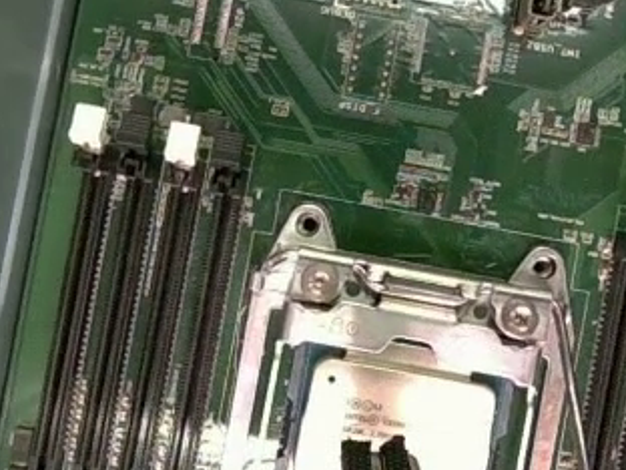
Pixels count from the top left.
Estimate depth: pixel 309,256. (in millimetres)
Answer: Somewhere near 183 mm.
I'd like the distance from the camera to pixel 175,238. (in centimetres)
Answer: Approximately 18.6 cm.
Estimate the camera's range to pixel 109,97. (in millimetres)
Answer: 189 mm, roughly.
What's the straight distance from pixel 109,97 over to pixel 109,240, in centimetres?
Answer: Somewhere around 3.4 cm.
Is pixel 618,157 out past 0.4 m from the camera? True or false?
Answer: false
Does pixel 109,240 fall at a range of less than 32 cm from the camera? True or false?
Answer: true
